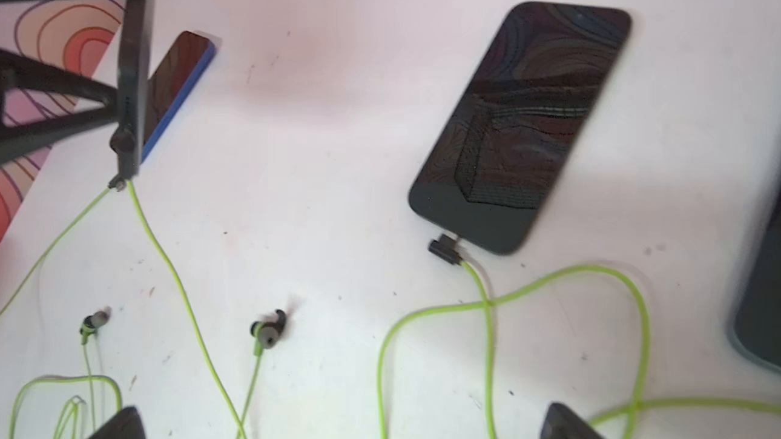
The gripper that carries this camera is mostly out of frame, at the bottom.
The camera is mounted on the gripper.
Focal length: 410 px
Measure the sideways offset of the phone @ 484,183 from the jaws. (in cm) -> 7.8 cm to the right.
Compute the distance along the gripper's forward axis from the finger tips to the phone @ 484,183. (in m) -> 0.151 m.
